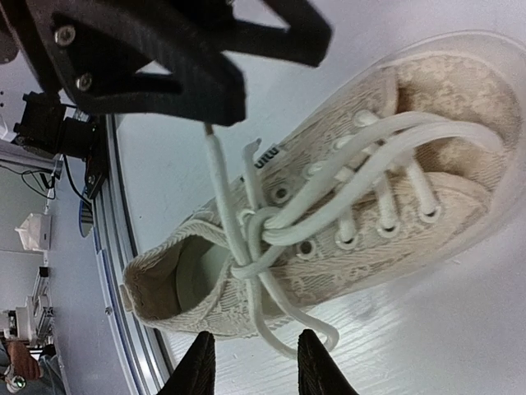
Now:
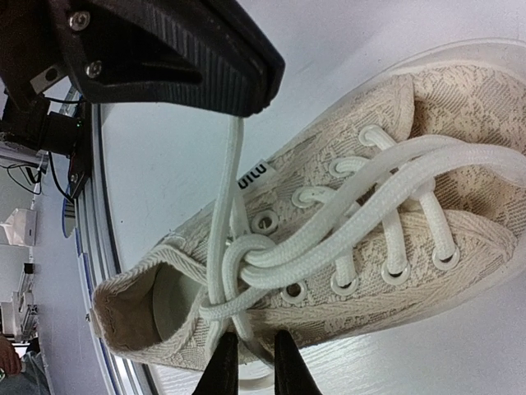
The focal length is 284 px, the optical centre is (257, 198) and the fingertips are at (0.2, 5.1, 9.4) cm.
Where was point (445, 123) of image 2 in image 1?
[425, 105]
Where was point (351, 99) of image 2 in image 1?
[346, 90]
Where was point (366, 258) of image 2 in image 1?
[364, 217]
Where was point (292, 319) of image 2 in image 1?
[307, 273]
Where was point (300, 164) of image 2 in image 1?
[306, 145]
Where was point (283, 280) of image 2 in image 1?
[299, 235]
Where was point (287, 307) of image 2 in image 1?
[301, 262]
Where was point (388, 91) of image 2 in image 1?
[376, 81]
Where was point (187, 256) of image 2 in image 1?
[216, 226]
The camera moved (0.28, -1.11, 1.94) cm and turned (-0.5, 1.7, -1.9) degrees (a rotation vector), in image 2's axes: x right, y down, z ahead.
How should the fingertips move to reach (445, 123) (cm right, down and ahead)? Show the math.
Match in image 1: (425, 105)
Lens distortion: large, but it mostly cancels out here
Corrected for the turn = (425, 105) rotated by (0.5, -1.7, 1.9) degrees = (417, 109)
Parallax in x = 417 − 445 = -28 px
Pixels from centre = 417 − 257 = 160 px
Depth = (focal length × move right − pixels from centre × move ahead) / parallax = (284 × 0.28 − 160 × 1.94) / (-28) = (79.52 − 310.4) / (-28) = -230.88 / (-28) = 8.2 cm
Right of the camera ≈ 6.6 cm
Down from the camera ≈ -2.6 cm
From the fingertips = (right, down, depth) − fingertips = (6.6, -2.6, 8.2) − (0.2, 5.1, 9.4) = (6.4, -7.7, -1.2) cm
Between the fingers? no
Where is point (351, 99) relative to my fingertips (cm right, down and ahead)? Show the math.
Match in image 1: (346, 90)
Lens distortion: too large to triangulate
Depth ≈ 10.1 cm
Right of the camera ≈ 3.6 cm
Down from the camera ≈ -3.8 cm
From the fingertips = (right, down, depth) − fingertips = (3.6, -3.8, 10.1) − (0.2, 5.1, 9.4) = (3.4, -8.9, 0.7) cm
Between the fingers? no
